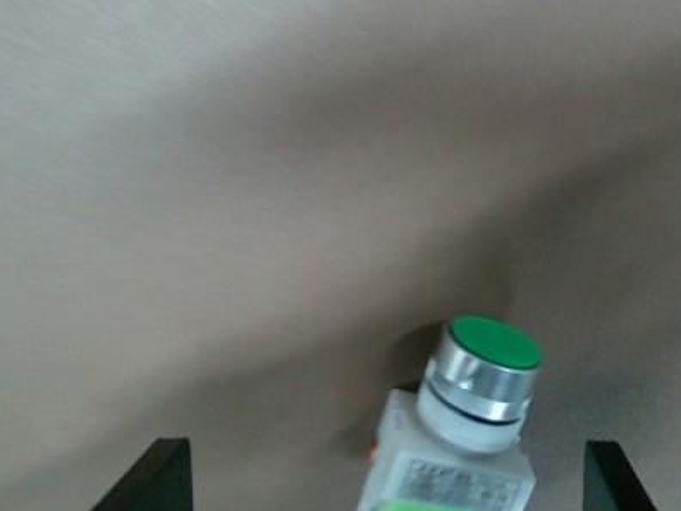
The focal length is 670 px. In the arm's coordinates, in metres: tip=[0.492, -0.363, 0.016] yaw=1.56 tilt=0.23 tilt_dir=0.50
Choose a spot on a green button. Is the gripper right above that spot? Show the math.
Green button: at (458, 463)
Spot straight below the gripper: (390, 455)
Gap right in the image ≈ 0.016 m
Gap up in the image ≈ -0.001 m
Image right, in the arm's axes = (cos(yaw), sin(yaw)) = (cos(1.56), sin(1.56)) = (0.011, 1.000)
Image up, in the arm's axes = (-sin(yaw), cos(yaw)) = (-1.000, 0.011)
Move = gap right * image right + gap up * image up = 0.016 * (0.011, 1.000) + (-0.001) * (-1.000, 0.011) = (0.001, 0.016) m
Target = tip + move = (0.492, -0.363) + (0.001, 0.016) = (0.493, -0.347) m
Length of the move = sqrt(0.001^2 + 0.016^2) = 0.016 m
Lined up (within 0.02 m)? 0.016 < 0.02, so yes
